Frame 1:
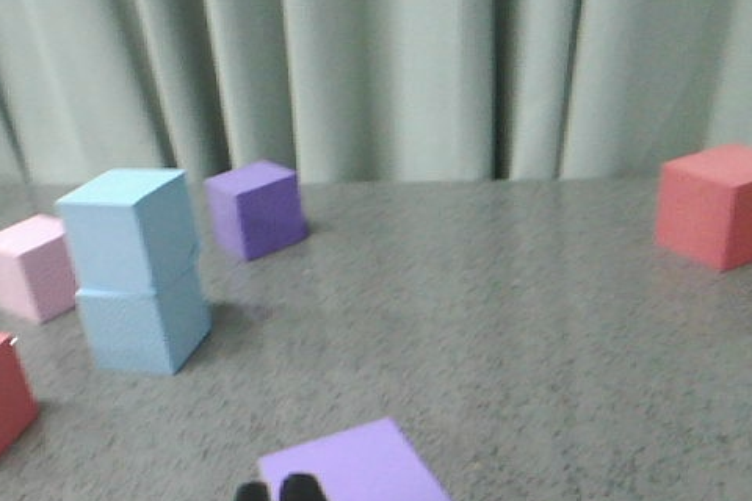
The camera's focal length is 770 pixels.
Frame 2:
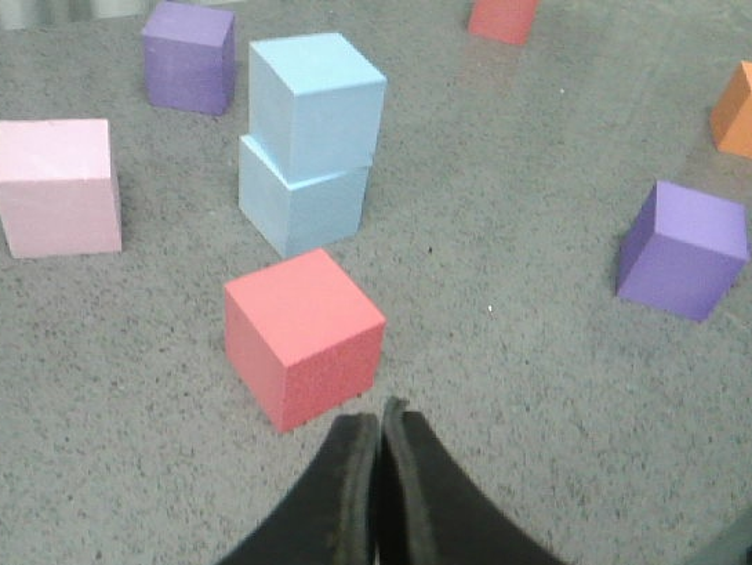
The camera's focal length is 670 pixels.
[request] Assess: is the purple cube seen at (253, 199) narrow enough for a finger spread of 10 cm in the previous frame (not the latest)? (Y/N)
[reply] Y.
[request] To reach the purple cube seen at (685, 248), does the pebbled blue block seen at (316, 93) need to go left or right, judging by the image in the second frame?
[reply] Right.
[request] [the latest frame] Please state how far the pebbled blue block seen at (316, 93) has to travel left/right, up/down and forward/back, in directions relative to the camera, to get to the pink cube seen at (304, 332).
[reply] Left 0.2 cm; down 12.8 cm; back 4.2 cm.
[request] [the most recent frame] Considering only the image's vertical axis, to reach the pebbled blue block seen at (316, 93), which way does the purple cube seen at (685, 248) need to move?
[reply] Up.
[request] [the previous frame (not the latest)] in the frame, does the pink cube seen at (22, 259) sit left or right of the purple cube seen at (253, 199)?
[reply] Left.
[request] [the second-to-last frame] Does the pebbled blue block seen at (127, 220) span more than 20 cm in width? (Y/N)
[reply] N.
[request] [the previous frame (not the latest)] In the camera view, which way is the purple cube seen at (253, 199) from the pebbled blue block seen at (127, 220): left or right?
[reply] Right.
